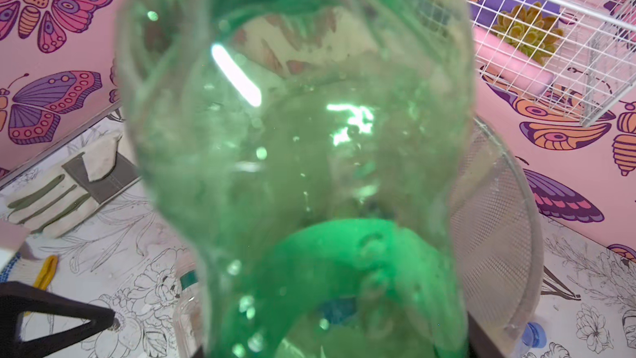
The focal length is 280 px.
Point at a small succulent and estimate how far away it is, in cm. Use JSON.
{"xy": [528, 31], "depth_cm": 25.6}
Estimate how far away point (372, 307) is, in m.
0.046
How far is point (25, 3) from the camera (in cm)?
46.7
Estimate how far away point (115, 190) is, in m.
0.495
